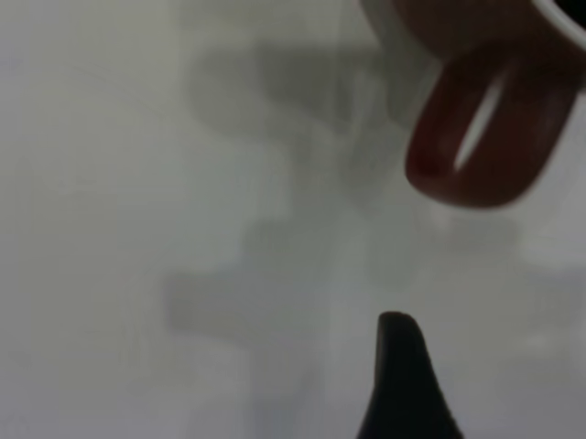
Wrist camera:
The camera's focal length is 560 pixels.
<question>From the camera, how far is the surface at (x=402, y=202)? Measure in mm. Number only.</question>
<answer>210</answer>
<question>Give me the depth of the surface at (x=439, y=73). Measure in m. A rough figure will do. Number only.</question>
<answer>0.20</answer>
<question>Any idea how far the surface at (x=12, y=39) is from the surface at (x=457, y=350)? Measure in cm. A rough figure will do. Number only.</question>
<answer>20</answer>
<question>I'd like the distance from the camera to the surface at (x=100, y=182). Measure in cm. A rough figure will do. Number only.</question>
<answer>21</answer>
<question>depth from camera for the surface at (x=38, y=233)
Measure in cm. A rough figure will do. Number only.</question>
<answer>21</answer>
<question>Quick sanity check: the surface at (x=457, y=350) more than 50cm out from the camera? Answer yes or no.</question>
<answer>No.</answer>
